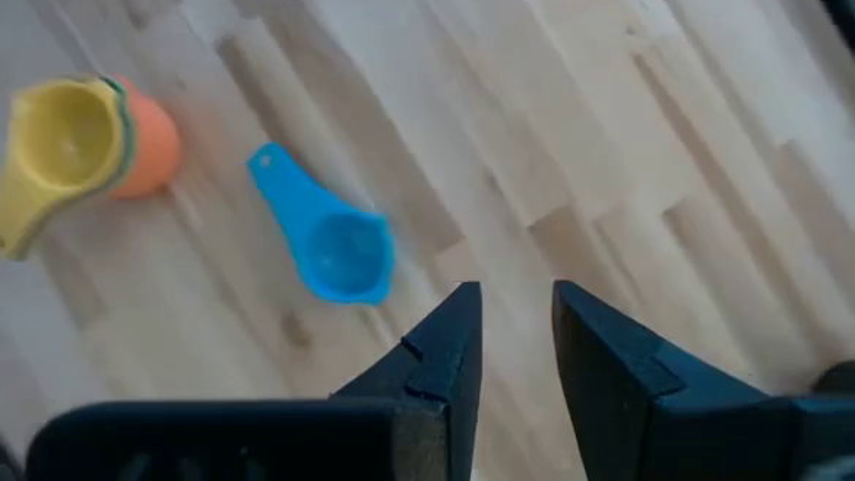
which way does the light blue cup at (x=339, y=239) need to move to get to the yellow cup at (x=66, y=139)? left or right?
=> left
Vertically in the frame, which direction is the light blue cup at (x=339, y=239) from the yellow cup at (x=66, y=139): down or up?
=> down
Suppose the gripper extends 500 millimeters forward. Do the fingertips end up beyond the point level with the light blue cup at (x=339, y=239)?
=> yes
